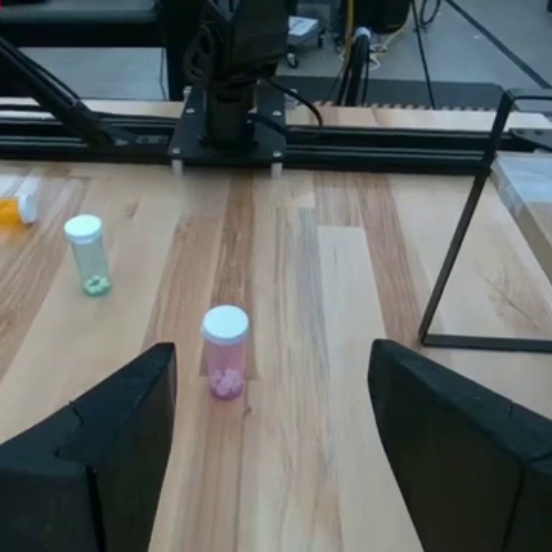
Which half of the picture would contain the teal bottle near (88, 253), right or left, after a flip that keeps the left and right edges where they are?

left

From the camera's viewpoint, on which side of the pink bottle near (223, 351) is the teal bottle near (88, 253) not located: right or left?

right

